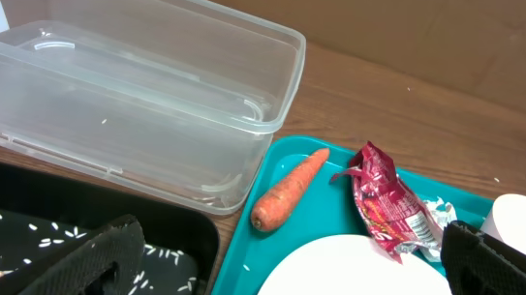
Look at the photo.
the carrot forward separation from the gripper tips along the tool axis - 125 mm
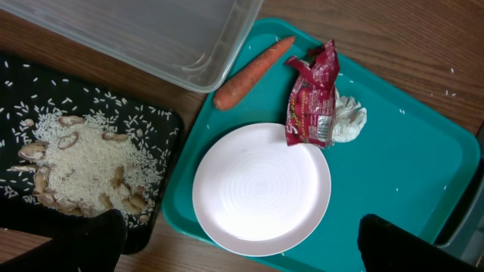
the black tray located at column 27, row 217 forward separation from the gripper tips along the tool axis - 151 mm
